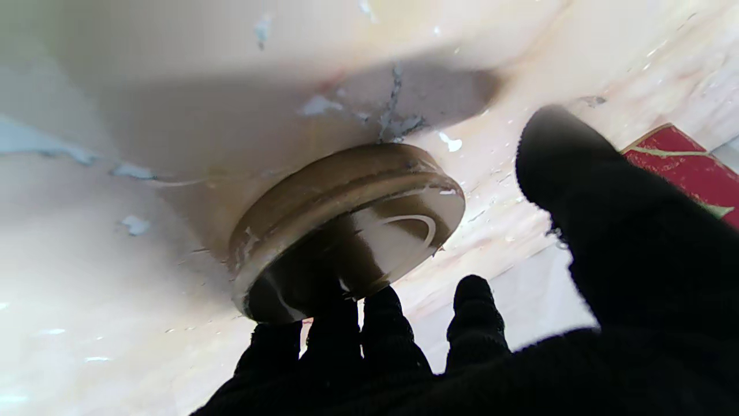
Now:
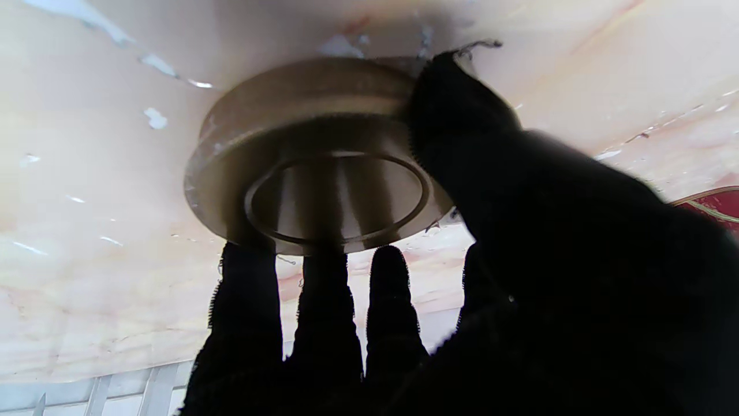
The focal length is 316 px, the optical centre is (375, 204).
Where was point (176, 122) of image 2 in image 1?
[160, 220]
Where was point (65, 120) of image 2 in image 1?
[31, 256]
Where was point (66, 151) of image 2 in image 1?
[36, 287]
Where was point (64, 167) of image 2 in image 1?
[36, 304]
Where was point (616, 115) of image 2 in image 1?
[567, 96]
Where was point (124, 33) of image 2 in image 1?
[89, 151]
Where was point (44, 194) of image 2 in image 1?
[16, 338]
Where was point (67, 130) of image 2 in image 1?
[34, 266]
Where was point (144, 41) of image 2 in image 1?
[114, 153]
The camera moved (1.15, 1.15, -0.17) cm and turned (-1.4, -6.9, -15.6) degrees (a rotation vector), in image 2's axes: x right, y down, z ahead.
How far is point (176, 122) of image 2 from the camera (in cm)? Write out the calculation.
In image 1: (160, 220)
Lens distortion: small
Without the rotation = (160, 220) rotated by (1.4, 6.9, 15.6) degrees = (215, 162)
Disparity in y = 162 - 122 = 40 px
Pixels from centre = 162 - 204 = -42 px
Depth = (focal length * move down - pixels from centre * move ahead) / disparity = (316 * 1.15 - (-42) * (-0.17)) / 40 = (363.4 - 7.14) / 40 = 356.26 / 40 = 8.9 cm
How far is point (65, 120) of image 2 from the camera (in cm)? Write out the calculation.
In image 1: (31, 256)
Lens distortion: too large to triangulate
Depth ~ 8.0 cm
